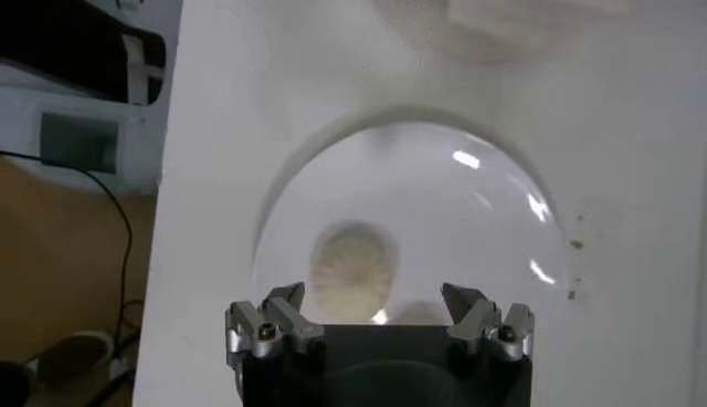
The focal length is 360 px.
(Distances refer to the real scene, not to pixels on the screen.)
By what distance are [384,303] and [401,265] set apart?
4.2 centimetres

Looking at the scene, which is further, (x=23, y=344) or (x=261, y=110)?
(x=23, y=344)

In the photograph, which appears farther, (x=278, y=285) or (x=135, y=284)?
(x=135, y=284)

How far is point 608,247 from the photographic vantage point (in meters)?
0.40

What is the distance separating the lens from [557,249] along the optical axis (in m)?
0.38

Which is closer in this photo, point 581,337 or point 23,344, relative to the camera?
point 581,337

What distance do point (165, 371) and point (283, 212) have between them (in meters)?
0.20

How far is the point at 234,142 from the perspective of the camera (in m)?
0.37

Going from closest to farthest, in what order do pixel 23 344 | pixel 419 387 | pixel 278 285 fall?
1. pixel 419 387
2. pixel 278 285
3. pixel 23 344

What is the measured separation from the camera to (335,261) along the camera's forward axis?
36.6 cm

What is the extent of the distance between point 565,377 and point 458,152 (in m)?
0.28

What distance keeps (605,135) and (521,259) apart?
17.3 cm

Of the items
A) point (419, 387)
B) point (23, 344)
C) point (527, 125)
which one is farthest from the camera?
point (23, 344)

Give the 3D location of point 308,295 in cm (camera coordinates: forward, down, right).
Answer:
(36.2, 9.1, -4.9)

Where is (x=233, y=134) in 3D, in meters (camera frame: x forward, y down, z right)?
(0.366, -0.071, -0.126)

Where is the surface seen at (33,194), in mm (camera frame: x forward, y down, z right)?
(991, -30, -895)

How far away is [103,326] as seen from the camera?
3.300ft

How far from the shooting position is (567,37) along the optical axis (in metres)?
0.40

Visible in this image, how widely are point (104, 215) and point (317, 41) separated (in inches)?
37.12

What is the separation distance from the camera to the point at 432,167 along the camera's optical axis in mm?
370

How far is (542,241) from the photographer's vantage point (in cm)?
38.0

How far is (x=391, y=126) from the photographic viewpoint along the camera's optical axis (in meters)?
0.35

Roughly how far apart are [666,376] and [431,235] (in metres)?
0.32
